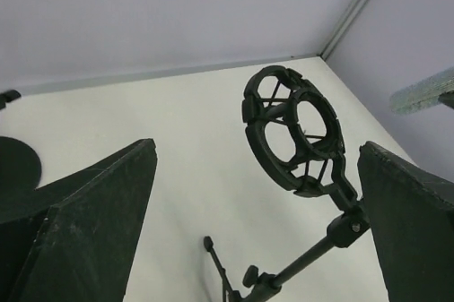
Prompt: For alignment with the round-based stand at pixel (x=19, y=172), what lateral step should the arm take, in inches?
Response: Left: 12.3 in.

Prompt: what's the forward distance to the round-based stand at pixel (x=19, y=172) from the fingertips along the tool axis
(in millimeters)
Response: 144 mm.

